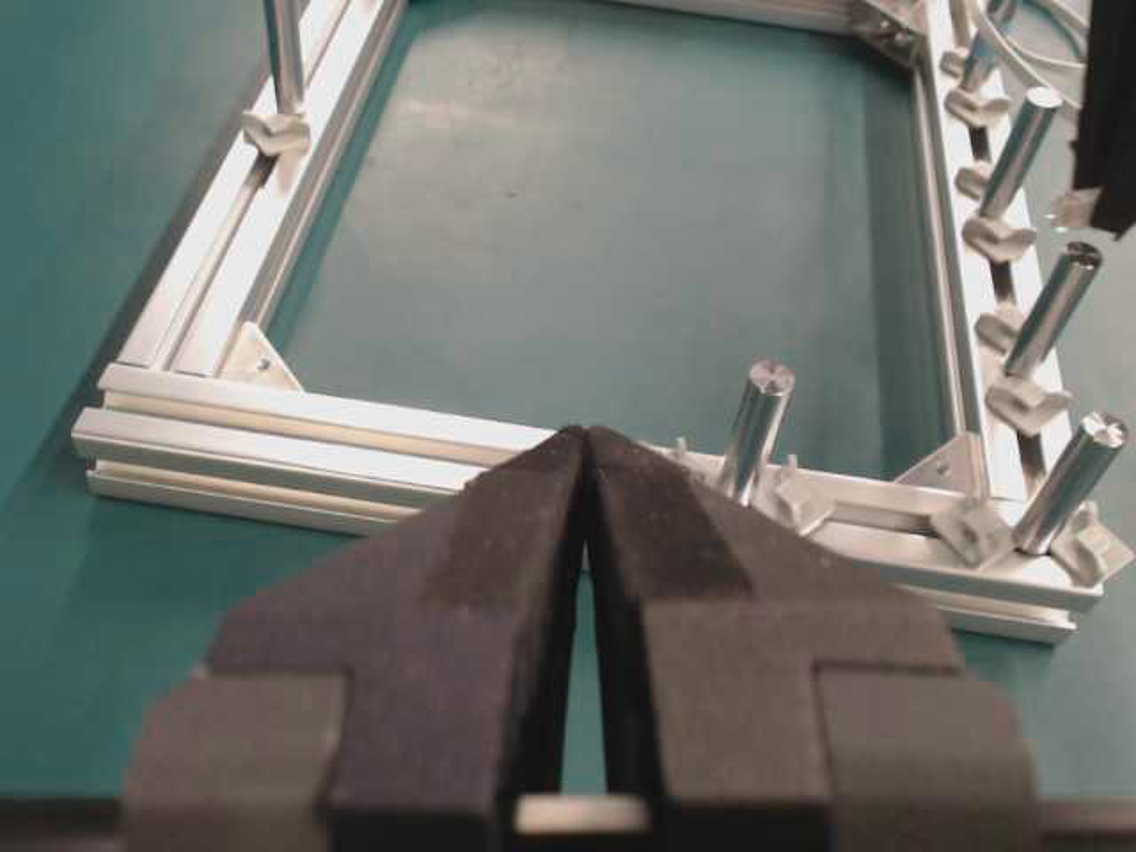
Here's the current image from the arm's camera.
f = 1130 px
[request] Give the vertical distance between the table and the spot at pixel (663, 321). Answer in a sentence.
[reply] It's 0.000 metres up.
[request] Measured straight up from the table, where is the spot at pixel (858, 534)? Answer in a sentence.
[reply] Its height is 0.024 metres.
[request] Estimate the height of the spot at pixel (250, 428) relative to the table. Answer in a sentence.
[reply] It's 0.022 metres up.
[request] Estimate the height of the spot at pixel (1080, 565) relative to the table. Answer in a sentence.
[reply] It's 0.028 metres up.
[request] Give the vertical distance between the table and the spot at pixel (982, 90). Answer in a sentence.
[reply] Its height is 0.035 metres.
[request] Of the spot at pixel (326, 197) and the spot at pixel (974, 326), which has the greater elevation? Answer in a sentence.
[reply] It's the spot at pixel (974, 326).
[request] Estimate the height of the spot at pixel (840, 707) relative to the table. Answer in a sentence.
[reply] Its height is 0.237 metres.
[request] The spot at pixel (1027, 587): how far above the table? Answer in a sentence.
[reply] It's 0.024 metres up.
